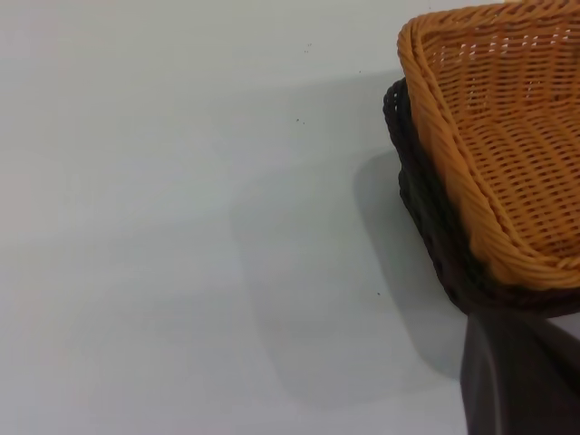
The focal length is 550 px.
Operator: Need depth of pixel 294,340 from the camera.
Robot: 42.6 centimeters
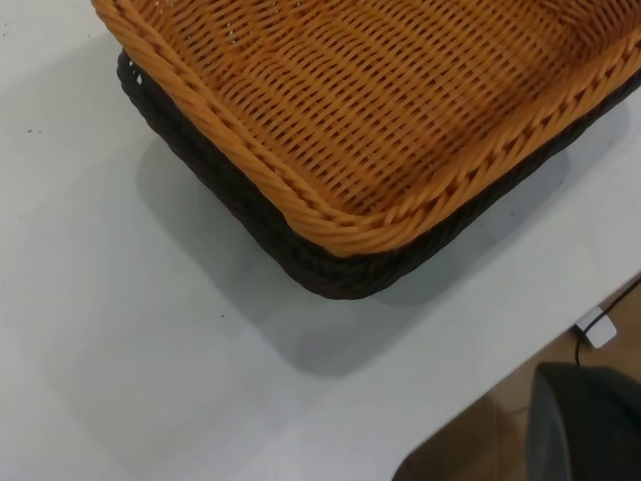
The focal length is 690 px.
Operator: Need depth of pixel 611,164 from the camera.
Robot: 49.2 centimeters
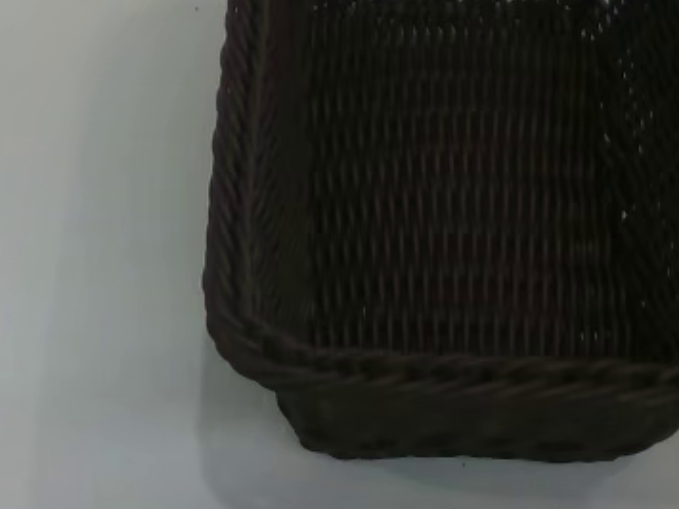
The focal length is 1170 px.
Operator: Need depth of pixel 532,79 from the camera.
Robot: 57.0 centimeters
